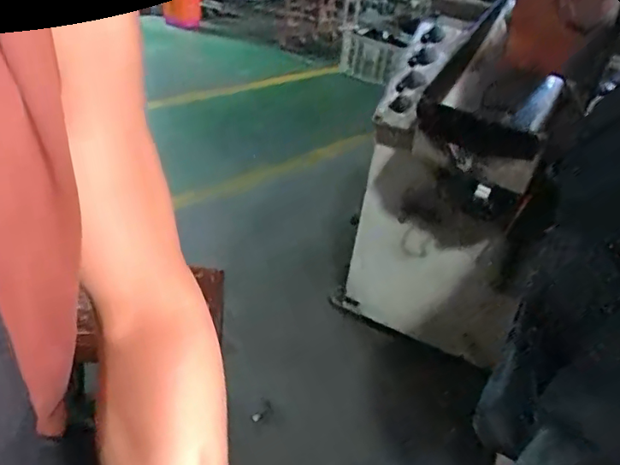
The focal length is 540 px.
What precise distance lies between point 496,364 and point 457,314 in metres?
0.17

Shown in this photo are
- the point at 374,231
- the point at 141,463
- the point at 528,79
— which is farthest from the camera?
the point at 374,231

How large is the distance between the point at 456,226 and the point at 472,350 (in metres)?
0.32

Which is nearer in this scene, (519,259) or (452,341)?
(519,259)

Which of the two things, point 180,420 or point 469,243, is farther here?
point 469,243

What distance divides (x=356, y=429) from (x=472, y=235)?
701 mm

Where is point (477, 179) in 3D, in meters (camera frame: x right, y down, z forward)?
(0.329, -0.105, 1.057)

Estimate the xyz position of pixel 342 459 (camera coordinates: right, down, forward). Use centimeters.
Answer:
(9.0, 62.6, 148.7)

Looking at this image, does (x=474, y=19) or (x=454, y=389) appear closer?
(x=474, y=19)

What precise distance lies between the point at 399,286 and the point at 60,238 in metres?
1.29

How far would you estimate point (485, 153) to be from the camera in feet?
3.41

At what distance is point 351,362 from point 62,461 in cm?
125.1

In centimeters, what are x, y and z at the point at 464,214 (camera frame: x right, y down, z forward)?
(31.9, -3.8, 111.2)

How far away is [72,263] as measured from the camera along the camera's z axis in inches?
11.81

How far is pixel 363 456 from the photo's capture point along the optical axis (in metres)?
1.46

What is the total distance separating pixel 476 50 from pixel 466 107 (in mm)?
143

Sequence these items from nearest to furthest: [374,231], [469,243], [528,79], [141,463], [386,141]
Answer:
[141,463] < [528,79] < [469,243] < [386,141] < [374,231]

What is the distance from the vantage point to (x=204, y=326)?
0.37 metres

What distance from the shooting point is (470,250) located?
49.45 inches

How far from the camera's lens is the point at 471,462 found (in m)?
1.24

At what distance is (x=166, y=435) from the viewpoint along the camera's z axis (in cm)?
32.0

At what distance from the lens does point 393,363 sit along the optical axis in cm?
147.6

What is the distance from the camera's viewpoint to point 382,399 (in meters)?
1.48
